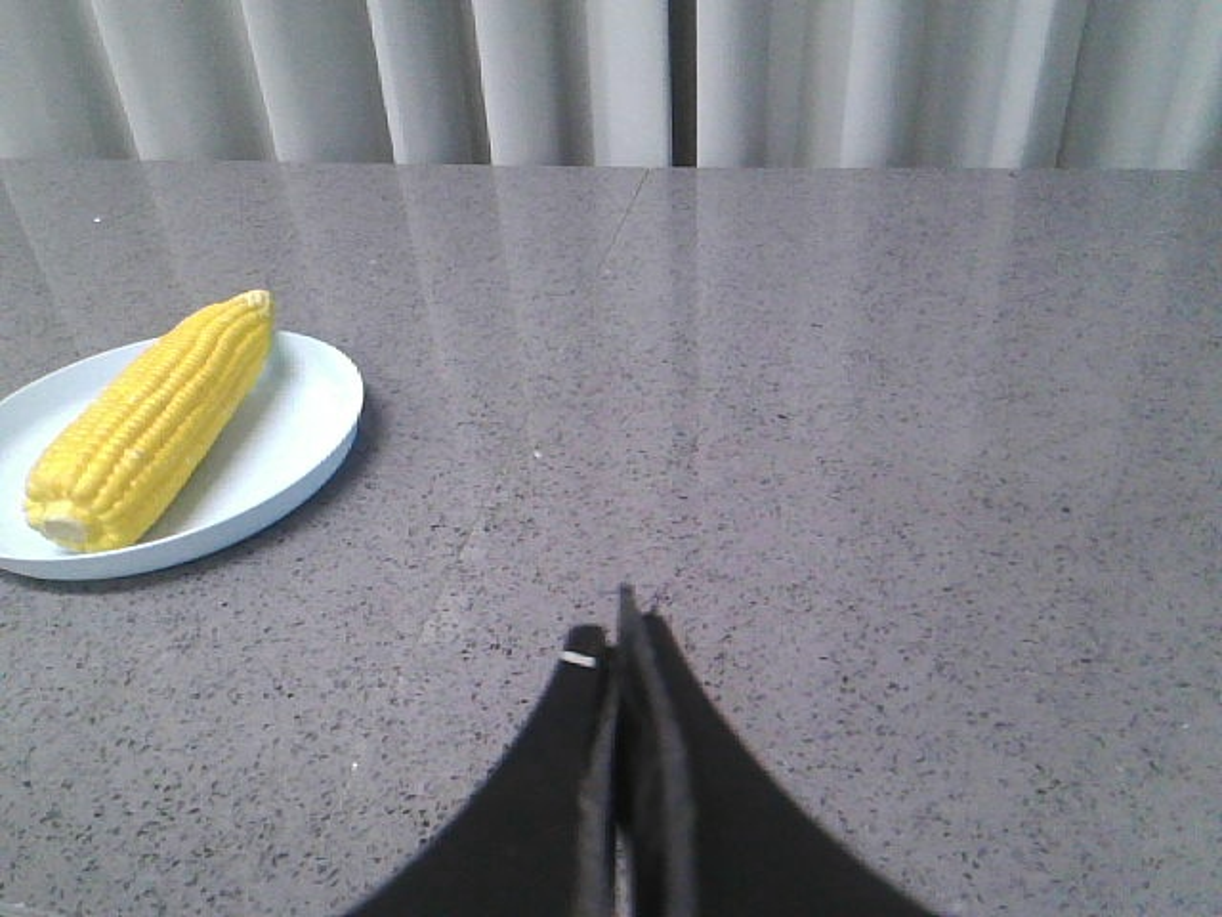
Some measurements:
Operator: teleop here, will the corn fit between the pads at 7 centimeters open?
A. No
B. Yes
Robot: B.
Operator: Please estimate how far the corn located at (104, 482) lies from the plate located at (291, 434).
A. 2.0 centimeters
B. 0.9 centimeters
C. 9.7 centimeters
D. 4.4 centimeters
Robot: C.
